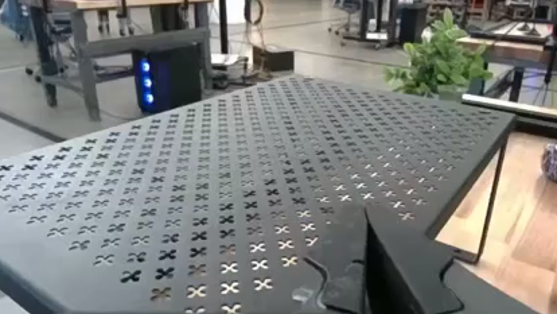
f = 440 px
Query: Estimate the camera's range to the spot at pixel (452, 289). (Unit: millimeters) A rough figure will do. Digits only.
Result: 63
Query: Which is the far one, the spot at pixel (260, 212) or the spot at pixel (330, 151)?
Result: spot at pixel (330, 151)
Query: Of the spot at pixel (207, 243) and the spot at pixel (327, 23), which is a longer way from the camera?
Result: spot at pixel (327, 23)
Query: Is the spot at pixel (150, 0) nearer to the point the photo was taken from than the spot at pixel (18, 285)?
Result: No
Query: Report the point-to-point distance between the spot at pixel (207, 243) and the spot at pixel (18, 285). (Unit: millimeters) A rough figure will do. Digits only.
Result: 64
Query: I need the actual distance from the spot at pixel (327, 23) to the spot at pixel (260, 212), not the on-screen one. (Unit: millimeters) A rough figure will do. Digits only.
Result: 5113
